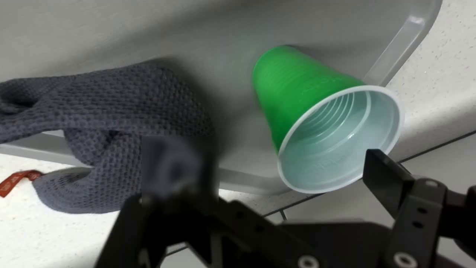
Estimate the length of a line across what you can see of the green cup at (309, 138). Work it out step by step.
Real span ≈ 8.7 cm
Endpoints: (289, 187), (339, 72)
Apparent span = √((339 − 289)² + (187 − 72)²) = 125 px
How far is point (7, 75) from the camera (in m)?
0.216
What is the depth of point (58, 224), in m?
0.325
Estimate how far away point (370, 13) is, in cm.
26.5
